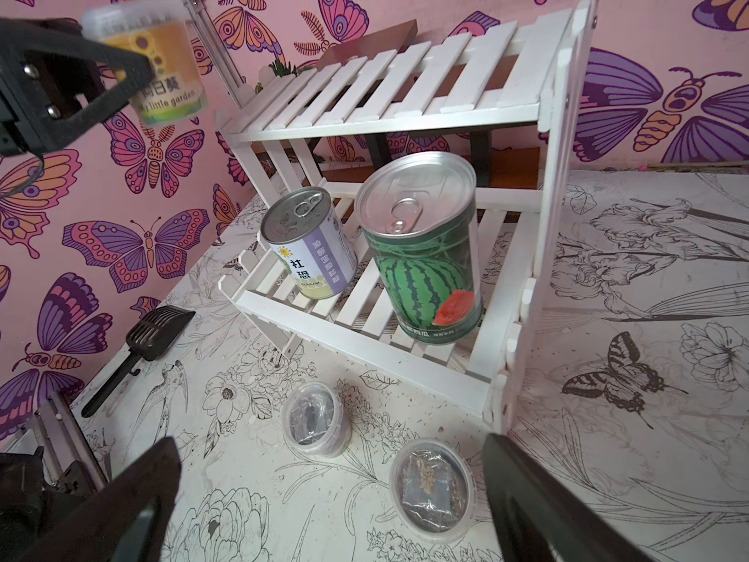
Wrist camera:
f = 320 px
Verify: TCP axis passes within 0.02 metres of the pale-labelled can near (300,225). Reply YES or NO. NO
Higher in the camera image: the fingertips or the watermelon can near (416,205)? the watermelon can near (416,205)
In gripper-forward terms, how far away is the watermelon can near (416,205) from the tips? approximately 0.129 metres
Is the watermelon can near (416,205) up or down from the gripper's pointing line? up
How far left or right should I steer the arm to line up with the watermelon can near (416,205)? right: 0.050 metres
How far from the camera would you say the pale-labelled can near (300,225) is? approximately 0.293 metres
